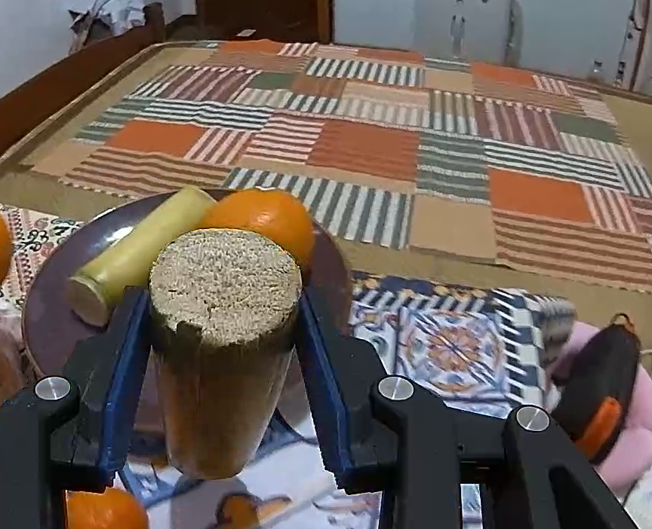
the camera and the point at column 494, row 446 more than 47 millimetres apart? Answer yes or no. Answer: Yes.
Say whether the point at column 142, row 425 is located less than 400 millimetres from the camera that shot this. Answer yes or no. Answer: Yes.
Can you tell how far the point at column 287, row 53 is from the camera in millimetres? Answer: 1154 millimetres.
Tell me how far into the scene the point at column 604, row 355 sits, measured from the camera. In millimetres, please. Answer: 374 millimetres.
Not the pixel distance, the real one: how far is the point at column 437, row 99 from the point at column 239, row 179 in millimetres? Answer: 509 millimetres.
